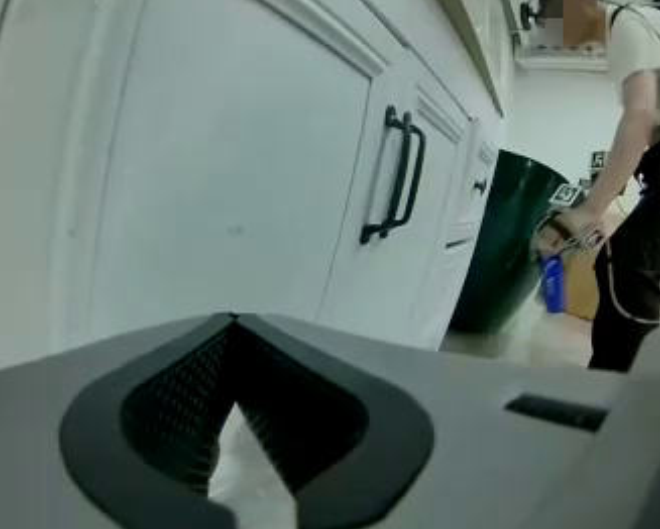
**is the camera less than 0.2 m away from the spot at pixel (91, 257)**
Yes

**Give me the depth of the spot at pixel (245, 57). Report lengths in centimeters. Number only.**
12.6

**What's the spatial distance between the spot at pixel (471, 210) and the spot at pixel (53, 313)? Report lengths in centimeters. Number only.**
70.2

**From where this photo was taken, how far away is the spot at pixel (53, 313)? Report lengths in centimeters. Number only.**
9.9

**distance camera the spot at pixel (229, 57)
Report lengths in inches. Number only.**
4.7

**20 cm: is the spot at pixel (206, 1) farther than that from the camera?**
No

